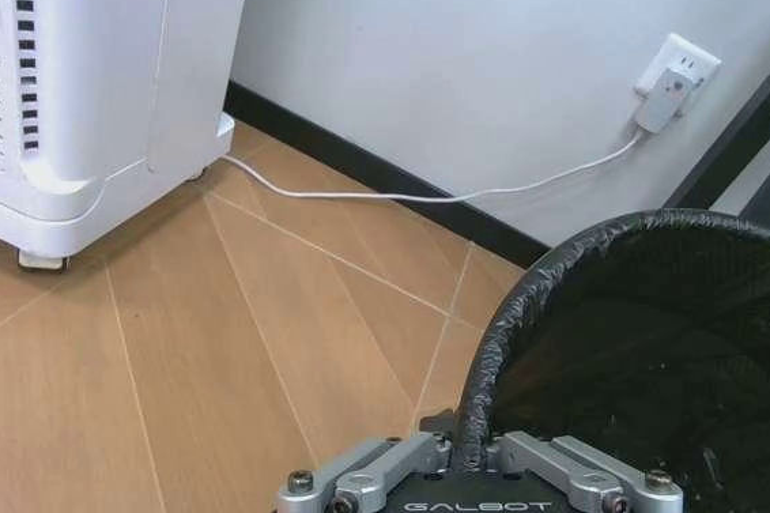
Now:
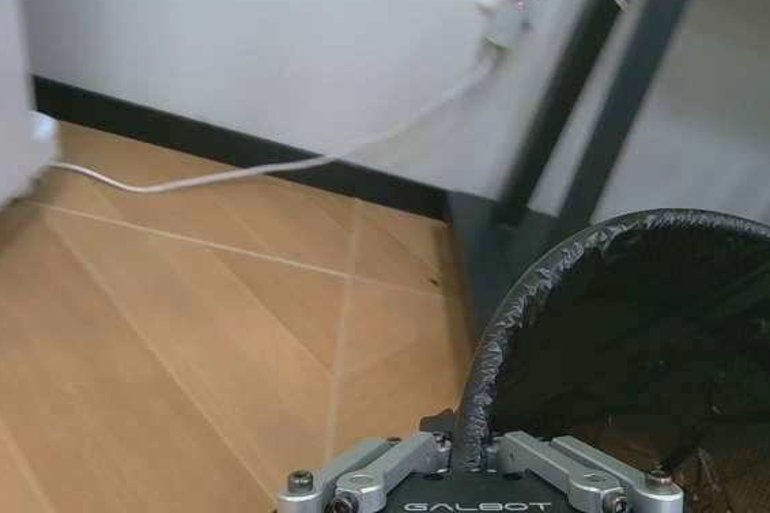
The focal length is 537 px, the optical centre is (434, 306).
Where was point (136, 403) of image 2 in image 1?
[239, 385]
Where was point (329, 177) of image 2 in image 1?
[449, 215]
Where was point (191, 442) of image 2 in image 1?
[276, 434]
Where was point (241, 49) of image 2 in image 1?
[403, 87]
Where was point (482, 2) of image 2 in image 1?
[640, 86]
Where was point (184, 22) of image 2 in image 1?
[361, 55]
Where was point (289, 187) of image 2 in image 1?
[411, 216]
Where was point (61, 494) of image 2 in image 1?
[163, 449]
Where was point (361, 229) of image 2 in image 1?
[469, 272]
